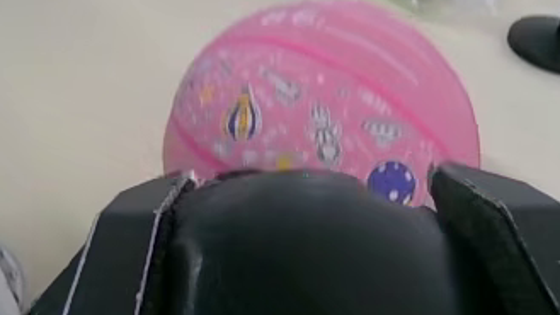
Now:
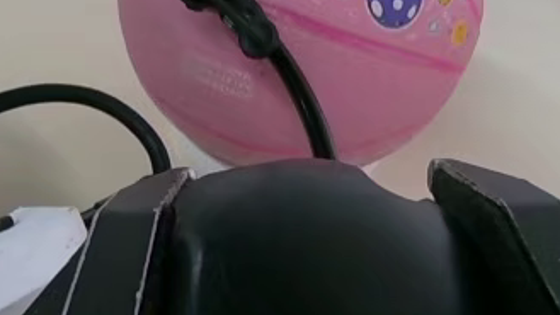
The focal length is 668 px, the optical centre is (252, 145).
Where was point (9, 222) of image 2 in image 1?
out of view
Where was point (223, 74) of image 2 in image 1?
hidden
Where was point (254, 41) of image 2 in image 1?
hidden
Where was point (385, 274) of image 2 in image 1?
on the gripper
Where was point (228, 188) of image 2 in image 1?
on the gripper
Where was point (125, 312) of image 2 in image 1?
on the gripper
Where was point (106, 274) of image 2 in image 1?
on the gripper
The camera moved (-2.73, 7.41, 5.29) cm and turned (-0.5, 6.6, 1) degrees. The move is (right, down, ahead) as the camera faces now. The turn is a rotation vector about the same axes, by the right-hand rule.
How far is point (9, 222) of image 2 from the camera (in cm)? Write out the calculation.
In image 1: out of view, so can't triangulate
Estimated depth ≈ 17.7 cm
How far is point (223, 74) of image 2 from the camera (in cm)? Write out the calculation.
In image 1: hidden, so can't triangulate
Estimated depth ≈ 26.3 cm
